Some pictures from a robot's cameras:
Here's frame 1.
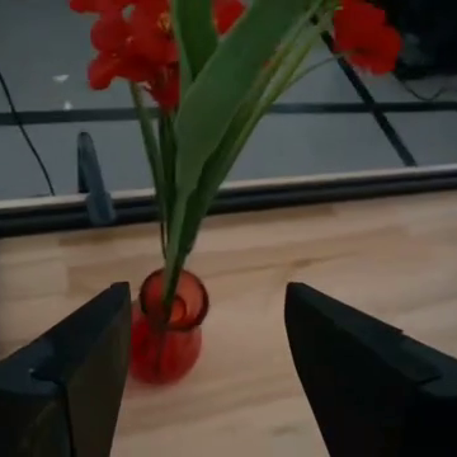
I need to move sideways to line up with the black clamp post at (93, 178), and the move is 8 cm left.
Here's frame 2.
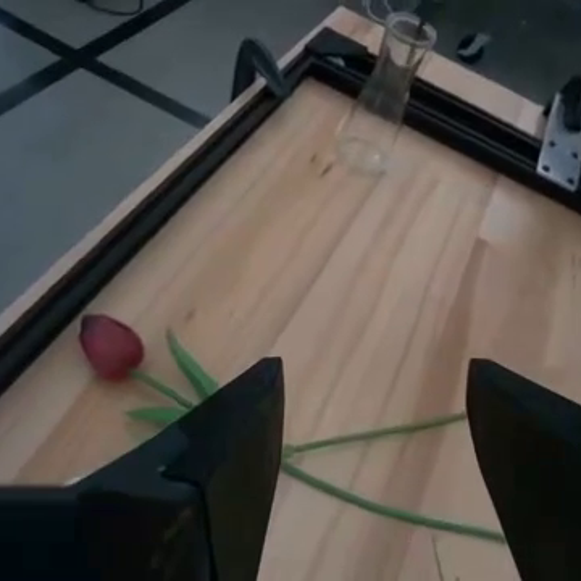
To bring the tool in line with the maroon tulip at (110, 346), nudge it left.
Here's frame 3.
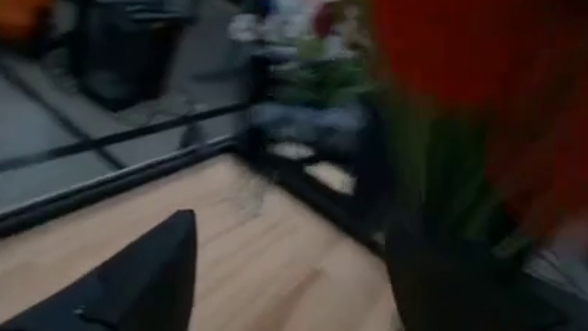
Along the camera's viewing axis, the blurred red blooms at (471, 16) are 7 cm out.
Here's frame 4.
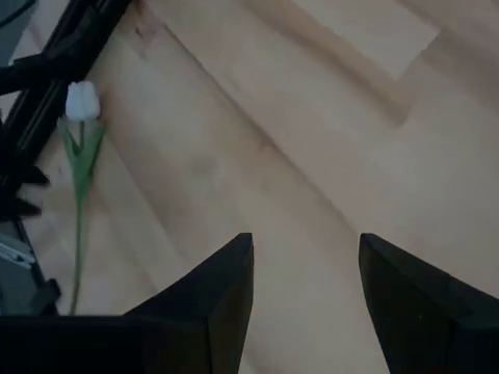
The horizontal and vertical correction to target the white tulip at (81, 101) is 23 cm left and 2 cm up.
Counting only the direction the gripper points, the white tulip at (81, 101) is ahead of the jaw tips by 28 cm.
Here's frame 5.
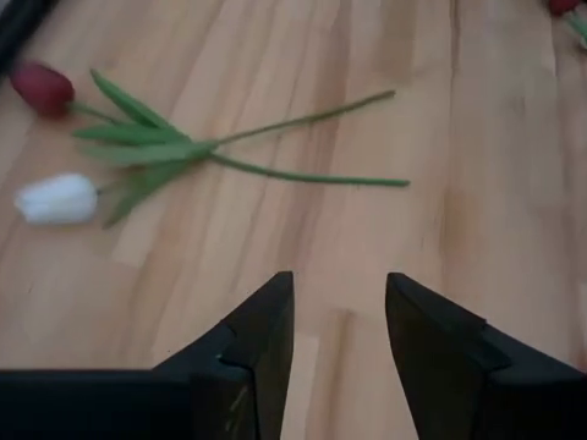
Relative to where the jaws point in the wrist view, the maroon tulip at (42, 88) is 5 cm up.
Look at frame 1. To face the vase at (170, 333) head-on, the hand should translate 1 cm left and 10 cm down.
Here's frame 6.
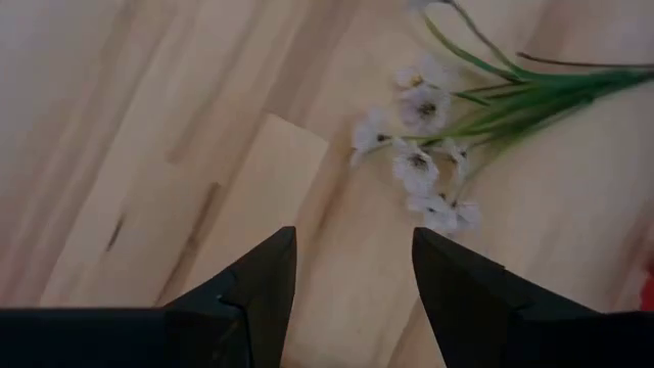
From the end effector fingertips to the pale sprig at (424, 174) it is 12 cm.
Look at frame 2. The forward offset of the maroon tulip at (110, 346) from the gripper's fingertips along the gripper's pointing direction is 21 cm.
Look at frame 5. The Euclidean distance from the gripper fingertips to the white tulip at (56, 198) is 24 cm.
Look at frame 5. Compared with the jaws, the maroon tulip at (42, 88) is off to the left.
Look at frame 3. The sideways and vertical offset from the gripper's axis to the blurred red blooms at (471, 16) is 2 cm right and 5 cm up.
